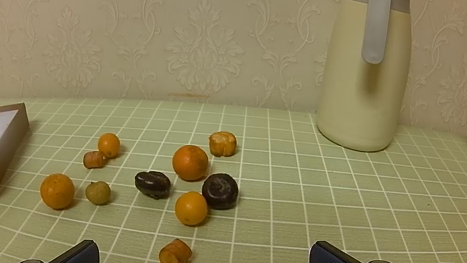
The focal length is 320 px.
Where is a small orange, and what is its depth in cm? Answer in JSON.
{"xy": [189, 207], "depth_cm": 31.7}
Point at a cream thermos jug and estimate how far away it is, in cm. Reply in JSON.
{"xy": [368, 52], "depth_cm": 33.1}
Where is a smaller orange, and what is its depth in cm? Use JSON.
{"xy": [56, 190], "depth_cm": 32.7}
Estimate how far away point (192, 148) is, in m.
0.382
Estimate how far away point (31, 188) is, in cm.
36.9
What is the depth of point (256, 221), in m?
0.336
